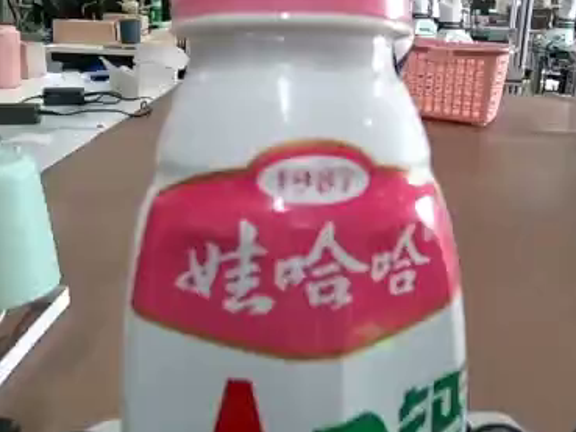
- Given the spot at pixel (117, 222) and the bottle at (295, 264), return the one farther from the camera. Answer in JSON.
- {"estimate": "spot at pixel (117, 222)"}
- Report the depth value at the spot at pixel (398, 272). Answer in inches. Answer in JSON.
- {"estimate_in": 3.4}
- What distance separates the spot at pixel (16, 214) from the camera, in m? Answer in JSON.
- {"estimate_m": 0.379}
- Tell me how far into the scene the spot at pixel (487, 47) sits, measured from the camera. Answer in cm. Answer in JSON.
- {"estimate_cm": 125.6}
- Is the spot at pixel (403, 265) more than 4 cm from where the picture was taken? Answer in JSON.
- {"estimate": true}
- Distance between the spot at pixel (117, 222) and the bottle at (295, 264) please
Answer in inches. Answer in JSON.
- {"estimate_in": 26.4}
